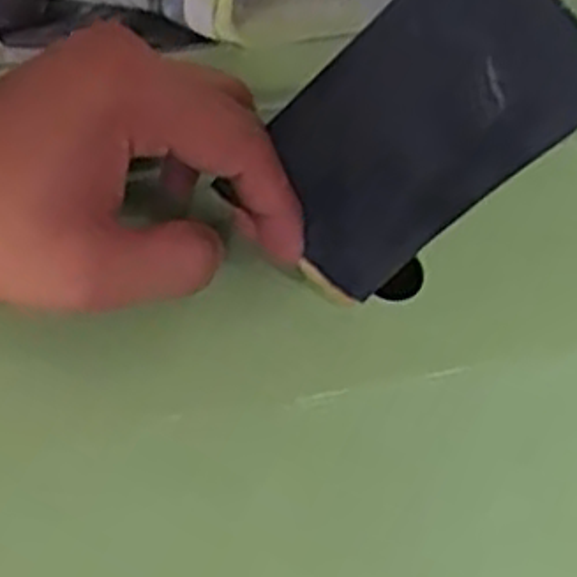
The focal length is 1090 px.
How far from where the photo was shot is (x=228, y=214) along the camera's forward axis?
0.39 metres

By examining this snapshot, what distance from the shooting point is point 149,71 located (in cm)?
33.5

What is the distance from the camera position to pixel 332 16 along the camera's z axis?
492mm

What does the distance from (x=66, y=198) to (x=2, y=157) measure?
2.2cm

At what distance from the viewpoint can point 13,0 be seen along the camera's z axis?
60.4 centimetres

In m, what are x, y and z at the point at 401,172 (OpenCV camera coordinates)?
(0.037, -0.038, 0.366)

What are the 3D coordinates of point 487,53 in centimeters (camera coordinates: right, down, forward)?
(6.0, -7.0, 34.2)

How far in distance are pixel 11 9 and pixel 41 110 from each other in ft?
1.01

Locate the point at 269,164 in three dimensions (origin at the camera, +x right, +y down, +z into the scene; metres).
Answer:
(-0.006, -0.039, 0.354)

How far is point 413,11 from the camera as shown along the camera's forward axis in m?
0.35

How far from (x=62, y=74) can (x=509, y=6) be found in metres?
0.13

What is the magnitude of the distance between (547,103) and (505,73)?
0.052ft

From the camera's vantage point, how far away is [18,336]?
14.47 inches

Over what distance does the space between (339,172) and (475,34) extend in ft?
0.21

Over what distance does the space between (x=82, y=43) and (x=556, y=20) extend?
14.1 centimetres

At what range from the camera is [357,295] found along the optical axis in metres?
0.40

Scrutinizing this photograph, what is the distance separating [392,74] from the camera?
14.26 inches

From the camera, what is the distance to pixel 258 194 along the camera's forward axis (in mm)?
355
